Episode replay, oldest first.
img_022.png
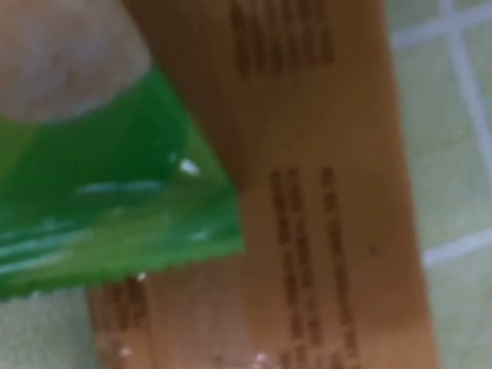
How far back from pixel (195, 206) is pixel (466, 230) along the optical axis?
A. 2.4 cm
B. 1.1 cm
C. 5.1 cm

C

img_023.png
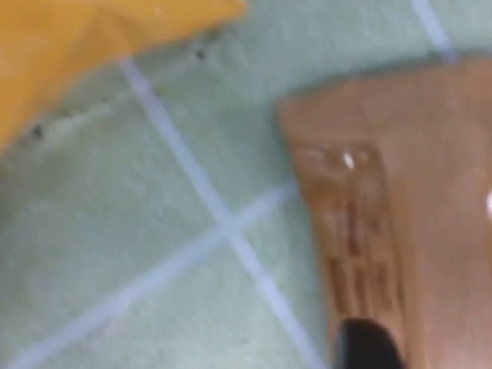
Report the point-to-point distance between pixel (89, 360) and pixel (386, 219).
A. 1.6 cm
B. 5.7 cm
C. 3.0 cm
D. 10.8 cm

B

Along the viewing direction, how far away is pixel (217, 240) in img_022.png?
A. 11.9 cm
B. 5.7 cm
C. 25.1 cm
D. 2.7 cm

A

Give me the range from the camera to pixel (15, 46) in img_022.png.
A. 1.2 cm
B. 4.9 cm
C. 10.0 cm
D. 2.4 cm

C

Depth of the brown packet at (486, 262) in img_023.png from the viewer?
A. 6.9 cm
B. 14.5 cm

B

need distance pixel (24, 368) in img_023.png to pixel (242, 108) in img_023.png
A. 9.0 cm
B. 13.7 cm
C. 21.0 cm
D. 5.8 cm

D

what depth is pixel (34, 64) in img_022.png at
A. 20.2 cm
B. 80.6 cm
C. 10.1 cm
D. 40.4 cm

C

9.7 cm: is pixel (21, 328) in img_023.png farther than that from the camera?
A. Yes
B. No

A

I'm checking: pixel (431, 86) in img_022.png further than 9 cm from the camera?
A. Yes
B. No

A

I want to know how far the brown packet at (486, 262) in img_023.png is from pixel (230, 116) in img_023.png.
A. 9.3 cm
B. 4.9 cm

B

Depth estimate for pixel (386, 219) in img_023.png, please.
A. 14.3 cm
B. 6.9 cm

A

